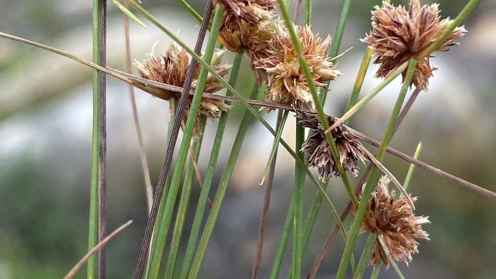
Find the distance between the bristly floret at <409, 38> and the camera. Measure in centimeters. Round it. 12 cm
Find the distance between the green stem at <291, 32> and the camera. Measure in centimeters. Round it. 10 cm
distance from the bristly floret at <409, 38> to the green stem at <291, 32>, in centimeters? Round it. 2 cm
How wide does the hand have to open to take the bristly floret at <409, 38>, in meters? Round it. 0.01 m
